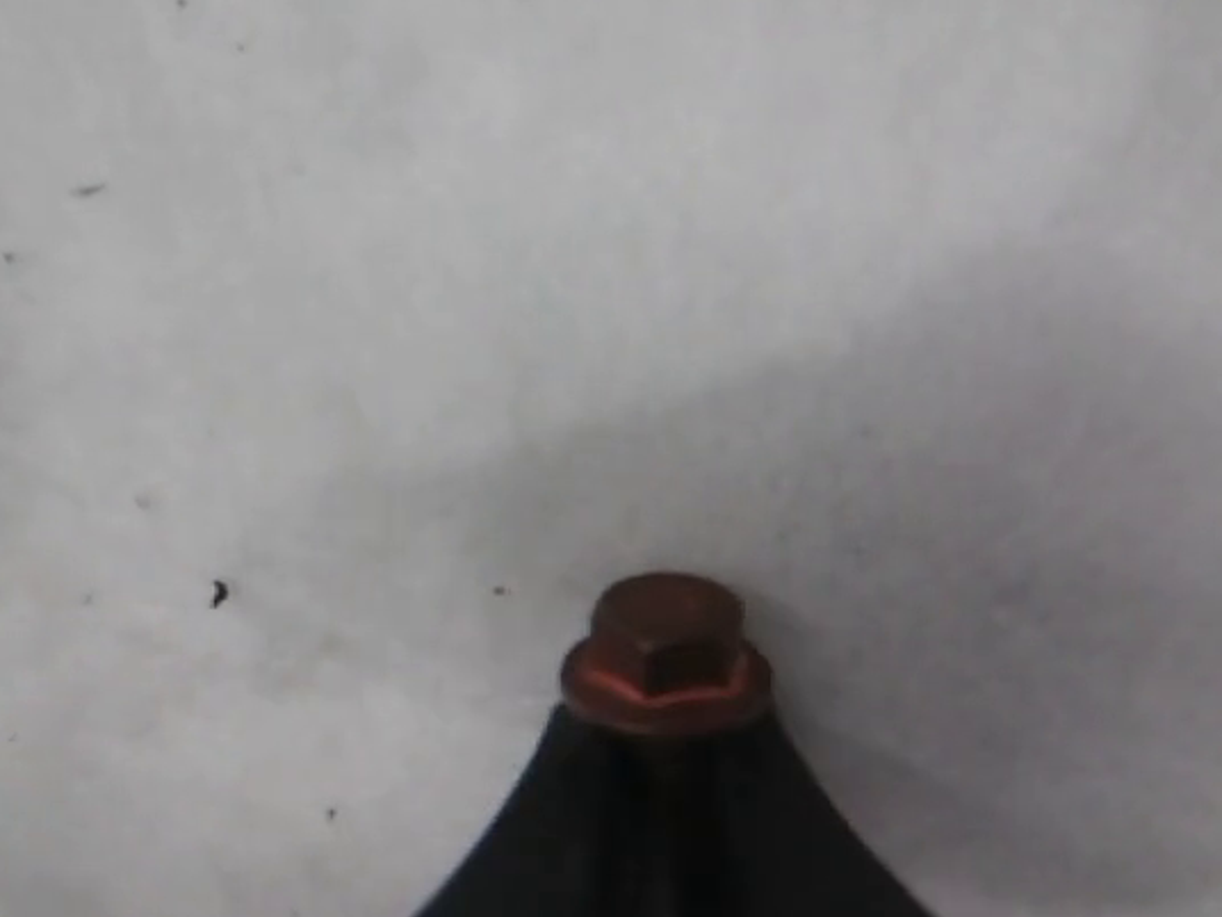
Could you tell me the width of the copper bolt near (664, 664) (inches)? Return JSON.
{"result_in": 0.7}
